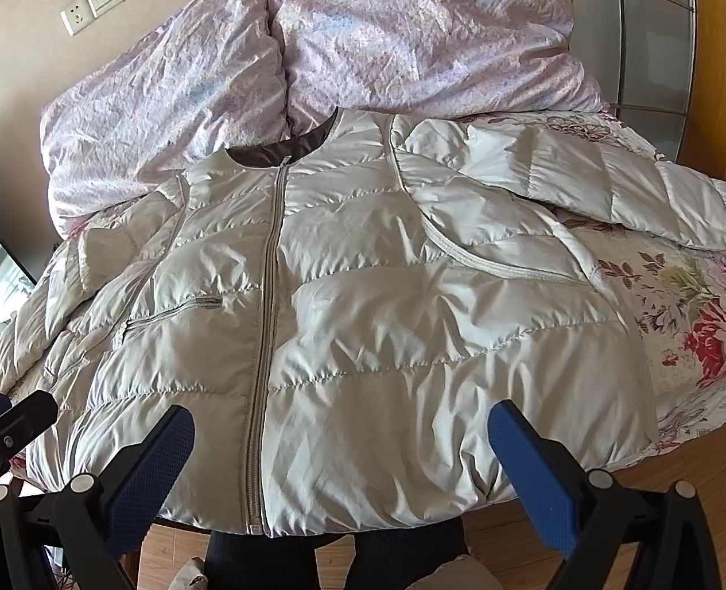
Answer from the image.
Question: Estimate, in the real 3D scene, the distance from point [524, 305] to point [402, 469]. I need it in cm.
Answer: 16.0

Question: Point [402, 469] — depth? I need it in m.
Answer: 0.205

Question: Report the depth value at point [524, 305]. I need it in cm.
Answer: 26.8

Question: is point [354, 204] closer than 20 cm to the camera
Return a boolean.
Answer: False

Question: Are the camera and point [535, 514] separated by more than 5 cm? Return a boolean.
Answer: True

